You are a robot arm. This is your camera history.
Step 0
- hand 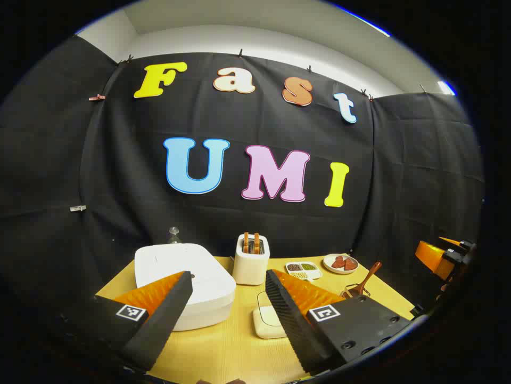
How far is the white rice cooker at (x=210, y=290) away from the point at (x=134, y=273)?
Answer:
0.435 m
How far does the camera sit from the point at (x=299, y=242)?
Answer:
0.891 m
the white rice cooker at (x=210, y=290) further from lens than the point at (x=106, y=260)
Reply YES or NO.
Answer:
NO
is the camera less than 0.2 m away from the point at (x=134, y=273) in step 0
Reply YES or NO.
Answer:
NO
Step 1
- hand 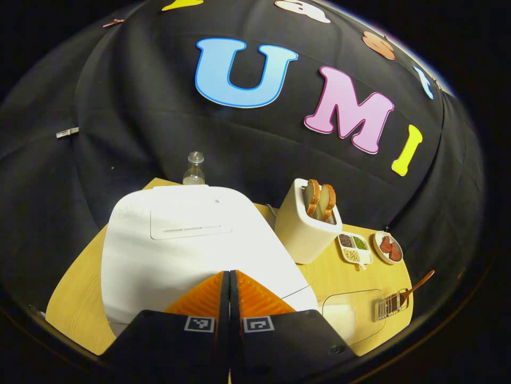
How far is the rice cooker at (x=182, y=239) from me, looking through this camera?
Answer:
0.188 m
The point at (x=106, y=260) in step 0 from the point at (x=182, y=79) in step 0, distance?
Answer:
1.278 m
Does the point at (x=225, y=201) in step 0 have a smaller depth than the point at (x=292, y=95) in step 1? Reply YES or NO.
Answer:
NO
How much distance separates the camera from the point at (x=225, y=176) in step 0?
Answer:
0.813 m
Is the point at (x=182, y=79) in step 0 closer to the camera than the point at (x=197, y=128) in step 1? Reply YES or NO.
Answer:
NO
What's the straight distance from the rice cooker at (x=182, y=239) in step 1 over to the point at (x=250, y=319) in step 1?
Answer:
0.150 m
